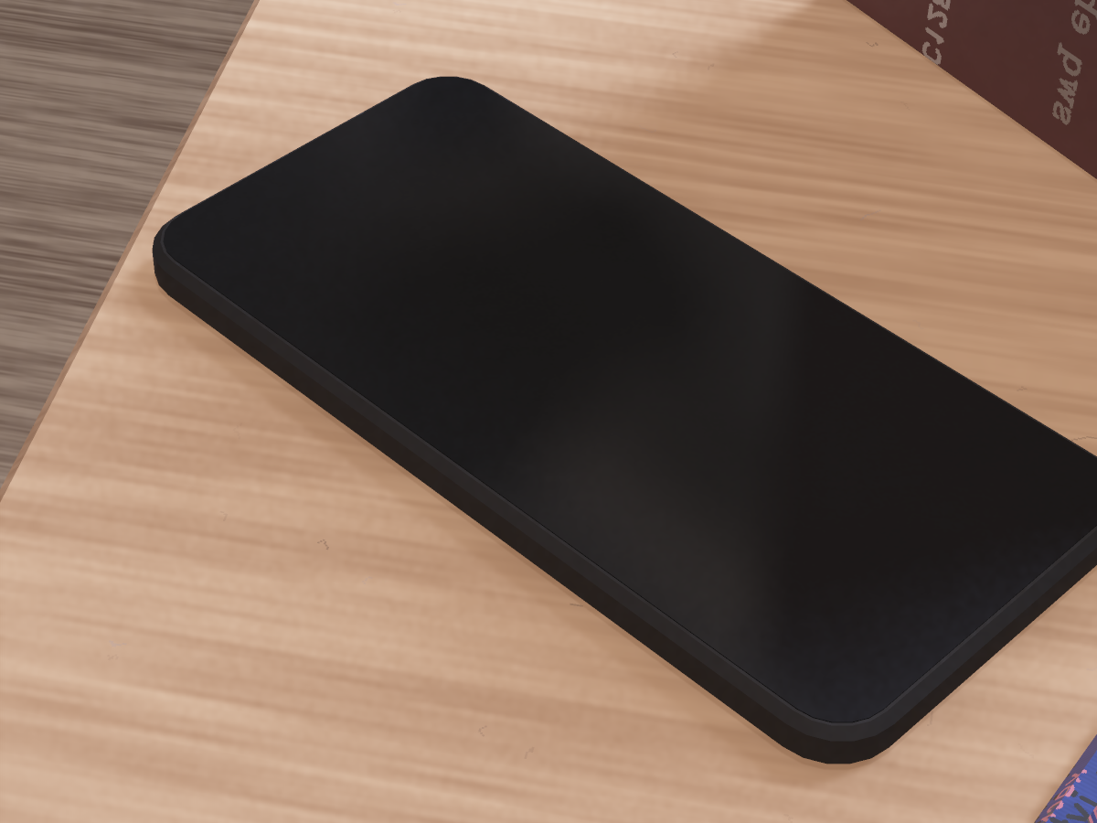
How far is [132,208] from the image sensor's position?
1.543 metres

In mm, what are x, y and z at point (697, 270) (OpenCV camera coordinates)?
(25, -24, 409)

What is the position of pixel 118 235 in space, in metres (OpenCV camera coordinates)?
(-0.268, -0.109, 1.523)

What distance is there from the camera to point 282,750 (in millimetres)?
343

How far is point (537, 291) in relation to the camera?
1.325 feet

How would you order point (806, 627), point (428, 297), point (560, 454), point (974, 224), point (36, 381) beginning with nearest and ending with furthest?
1. point (806, 627)
2. point (560, 454)
3. point (428, 297)
4. point (974, 224)
5. point (36, 381)

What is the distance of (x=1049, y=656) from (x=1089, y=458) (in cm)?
3.6

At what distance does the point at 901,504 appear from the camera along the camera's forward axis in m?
0.370

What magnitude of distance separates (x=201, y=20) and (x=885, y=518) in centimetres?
139.0

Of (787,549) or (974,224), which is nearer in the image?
(787,549)

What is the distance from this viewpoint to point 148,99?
5.341 ft

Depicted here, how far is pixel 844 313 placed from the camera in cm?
40.2

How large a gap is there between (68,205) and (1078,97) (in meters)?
1.178

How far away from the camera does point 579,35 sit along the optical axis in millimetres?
473

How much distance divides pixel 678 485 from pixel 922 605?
42 millimetres

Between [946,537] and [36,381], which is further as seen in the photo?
[36,381]

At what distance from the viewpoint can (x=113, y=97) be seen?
1.629 m
